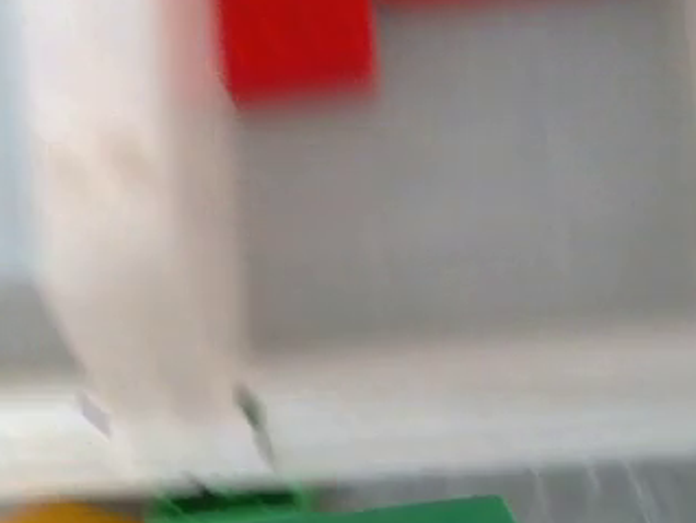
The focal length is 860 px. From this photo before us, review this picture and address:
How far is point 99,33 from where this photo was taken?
12.3cm

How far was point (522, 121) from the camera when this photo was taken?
0.197 metres

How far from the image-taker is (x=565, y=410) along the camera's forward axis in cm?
16.2

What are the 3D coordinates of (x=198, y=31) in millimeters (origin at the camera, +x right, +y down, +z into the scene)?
(-27, -40, 154)

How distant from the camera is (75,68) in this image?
0.123m

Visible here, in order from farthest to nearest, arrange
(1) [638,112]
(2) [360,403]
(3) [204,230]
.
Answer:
(1) [638,112] > (2) [360,403] > (3) [204,230]

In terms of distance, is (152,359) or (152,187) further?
(152,359)

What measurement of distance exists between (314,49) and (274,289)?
2.10 inches

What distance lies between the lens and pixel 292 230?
0.649ft

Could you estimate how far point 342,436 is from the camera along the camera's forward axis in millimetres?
168

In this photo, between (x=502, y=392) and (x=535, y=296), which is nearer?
(x=502, y=392)

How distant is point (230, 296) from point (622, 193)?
88 millimetres

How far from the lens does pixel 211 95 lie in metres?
0.161

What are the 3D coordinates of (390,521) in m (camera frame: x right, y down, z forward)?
(0.004, 0.024, 0.079)

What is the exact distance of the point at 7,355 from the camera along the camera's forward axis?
199mm

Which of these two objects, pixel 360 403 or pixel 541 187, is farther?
pixel 541 187

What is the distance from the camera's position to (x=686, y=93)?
0.642 ft

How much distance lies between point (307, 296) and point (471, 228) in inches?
1.55

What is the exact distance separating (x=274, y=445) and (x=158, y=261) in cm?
5.5

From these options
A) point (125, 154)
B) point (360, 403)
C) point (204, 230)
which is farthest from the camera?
point (360, 403)

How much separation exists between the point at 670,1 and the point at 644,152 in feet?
0.105

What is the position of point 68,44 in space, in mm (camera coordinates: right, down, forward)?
(-41, -31, 123)
